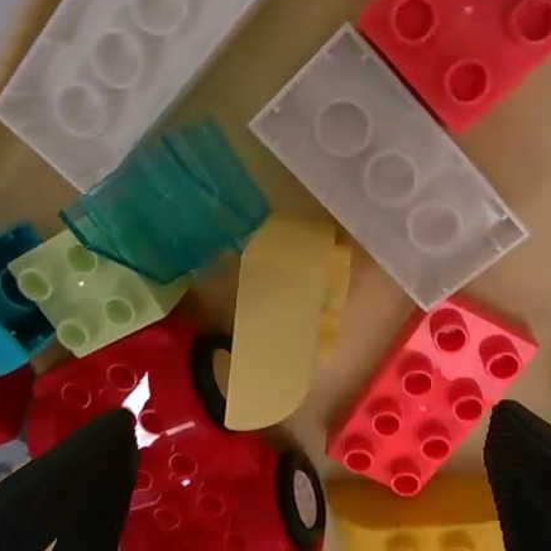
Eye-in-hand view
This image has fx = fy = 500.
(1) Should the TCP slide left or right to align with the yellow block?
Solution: right
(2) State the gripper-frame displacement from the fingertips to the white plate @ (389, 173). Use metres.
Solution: right 0.02 / up 0.04 / forward 0.04
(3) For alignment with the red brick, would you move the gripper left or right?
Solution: right
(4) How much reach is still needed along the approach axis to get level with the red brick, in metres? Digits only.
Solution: 0.04
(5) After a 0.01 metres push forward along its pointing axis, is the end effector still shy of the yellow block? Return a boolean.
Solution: True
